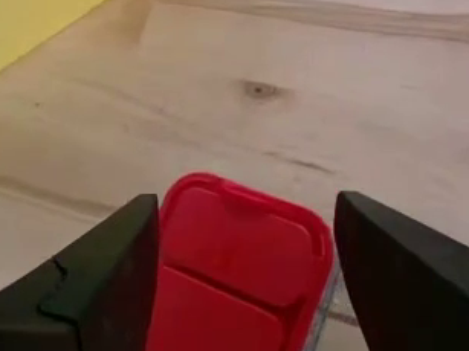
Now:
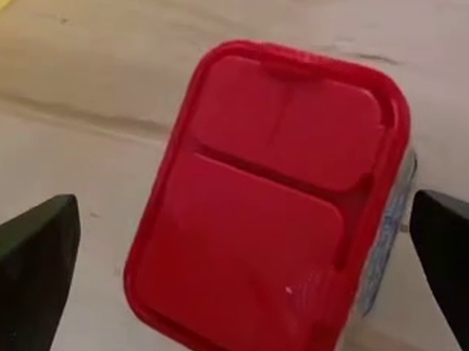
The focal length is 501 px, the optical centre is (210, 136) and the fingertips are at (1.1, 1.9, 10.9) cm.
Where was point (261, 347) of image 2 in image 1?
out of view
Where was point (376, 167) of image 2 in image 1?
[307, 289]
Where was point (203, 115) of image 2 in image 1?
[173, 235]
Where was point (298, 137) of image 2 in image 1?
[249, 260]
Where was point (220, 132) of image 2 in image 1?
[188, 251]
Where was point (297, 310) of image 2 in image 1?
out of view
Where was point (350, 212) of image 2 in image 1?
[287, 324]
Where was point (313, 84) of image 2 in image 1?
[260, 218]
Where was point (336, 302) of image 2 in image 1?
out of view
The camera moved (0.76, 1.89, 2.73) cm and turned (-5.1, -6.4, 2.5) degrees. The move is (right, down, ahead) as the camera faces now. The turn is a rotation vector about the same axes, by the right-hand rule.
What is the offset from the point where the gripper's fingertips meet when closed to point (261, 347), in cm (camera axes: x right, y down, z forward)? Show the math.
In image 1: out of view, so can't triangulate
Depth by eye ≈ 9.4 cm
Right of the camera = (x - centre x) * depth / focal length = (261 - 210) * 9.4 / 501 = 1.0 cm
Down from the camera = (y - centre y) * depth / focal length = (347 - 136) * 9.4 / 501 = 4.0 cm
From the fingertips = (right, down, depth) - fingertips = (1.0, 4.0, 9.4) - (1.1, 1.9, 10.9) = (-0.1, 2.1, -1.5) cm
Would the fingertips close on that exact spot? maybe
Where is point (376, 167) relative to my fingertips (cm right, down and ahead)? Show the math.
In image 1: (307, 289)
Lens distortion: small
With the camera's turn undone = (307, 289) rotated by (5.1, 6.4, -2.5) degrees = (369, 239)
Shift in y = 239 - 167 = 72 px
Pixels from centre = 239 - 136 = 103 px
Depth = (focal length * move down - pixels from centre * move ahead) / shift = (501 * 1.89 - 103 * 2.73) / 72 = (946.89 - 281.19) / 72 = 665.7 / 72 = 9.2 cm
Right of the camera = (x - centre x) * depth / focal length = (376 - 210) * 9.2 / 501 = 3.0 cm
Down from the camera = (y - centre y) * depth / focal length = (167 - 136) * 9.2 / 501 = 0.6 cm
From the fingertips = (right, down, depth) - fingertips = (3.0, 0.6, 9.2) - (1.1, 1.9, 10.9) = (1.9, -1.3, -1.7) cm
Would the fingertips close on that exact spot? maybe
